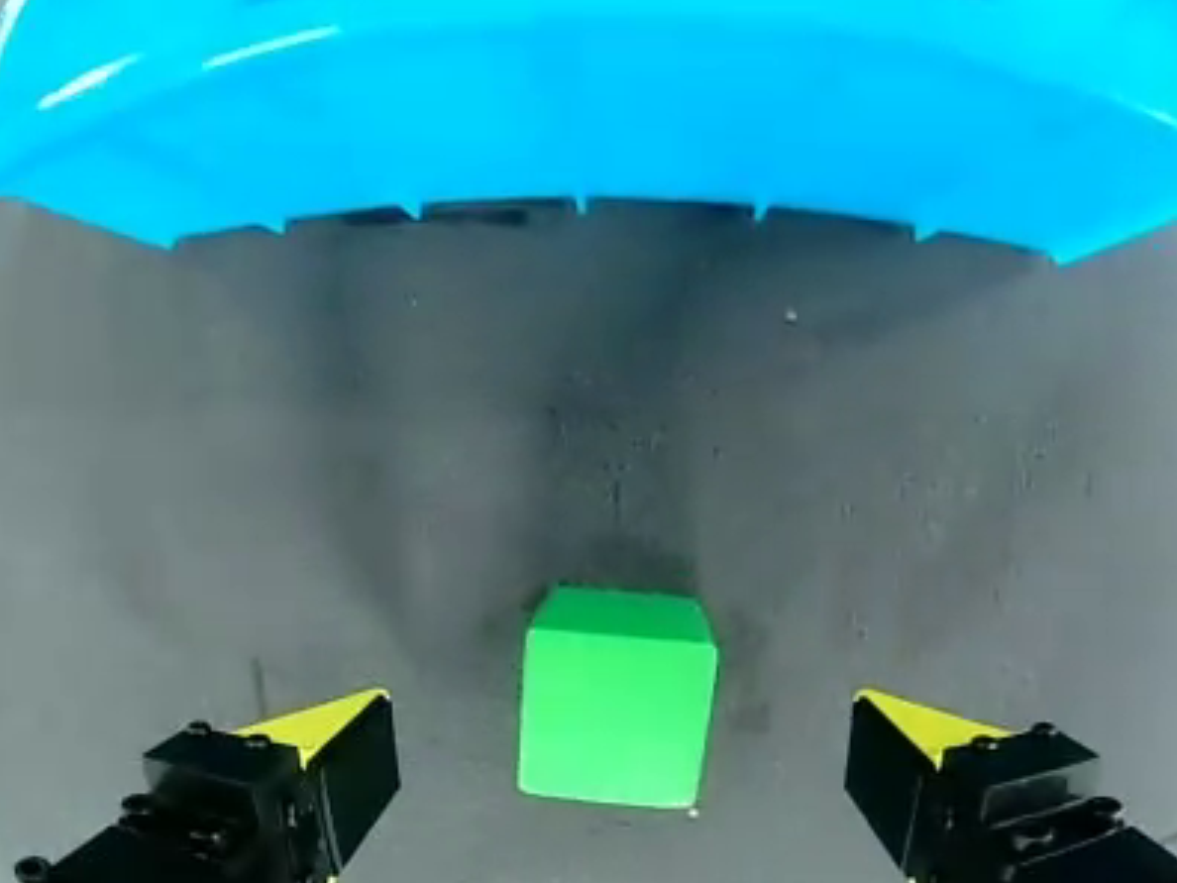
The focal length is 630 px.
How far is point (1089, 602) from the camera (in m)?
0.12
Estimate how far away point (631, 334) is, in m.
0.12
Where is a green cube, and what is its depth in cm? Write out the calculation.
Position in the image: (613, 700)
Edges: (522, 690), (711, 705)
Apparent span = sqrt((711 - 522)^2 + (705 - 690)^2) = 190 px
Real span ≈ 2.9 cm
Distance = focal length * real span / apparent span = 630 * 2.9 / 190 = 9.6 cm
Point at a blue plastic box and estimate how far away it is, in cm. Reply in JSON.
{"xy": [622, 75], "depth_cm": 6.5}
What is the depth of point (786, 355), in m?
0.12
